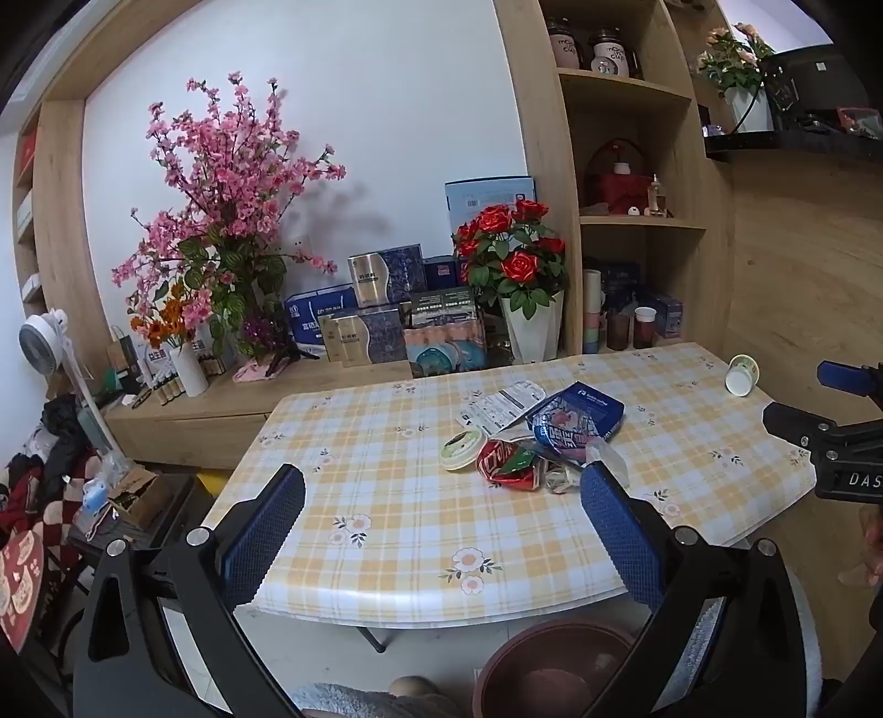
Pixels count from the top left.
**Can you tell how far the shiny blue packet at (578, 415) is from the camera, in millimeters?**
Approximately 489 mm.

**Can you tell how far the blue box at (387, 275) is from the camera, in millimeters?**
Approximately 954 mm.

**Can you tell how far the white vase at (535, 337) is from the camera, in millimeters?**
Approximately 838 mm.

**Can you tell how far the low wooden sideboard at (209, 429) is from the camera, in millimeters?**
Approximately 938 mm.

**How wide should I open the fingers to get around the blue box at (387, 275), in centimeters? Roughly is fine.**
Just about 21 cm.

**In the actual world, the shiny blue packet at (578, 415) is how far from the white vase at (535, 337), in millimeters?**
Close to 381 mm.

